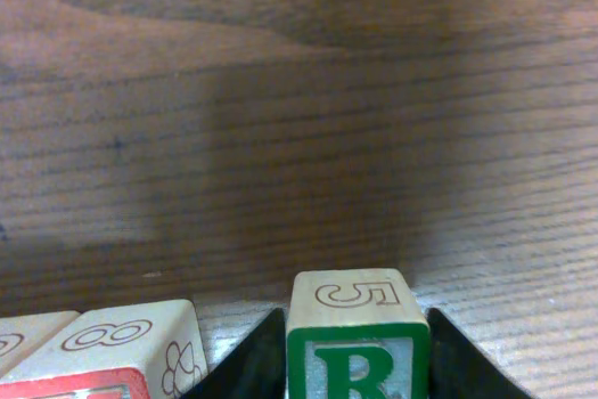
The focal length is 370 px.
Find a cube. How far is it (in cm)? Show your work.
Location: (357, 335)
Edges: (287, 336), (428, 336)
Apparent span = 428 - 287 = 141 px
Real span ≈ 2.9 cm
Distance = focal length * real span / apparent span = 370 * 2.9 / 141 = 7.6 cm
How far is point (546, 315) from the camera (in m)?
0.114
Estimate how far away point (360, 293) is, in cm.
8.9
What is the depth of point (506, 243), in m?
0.108
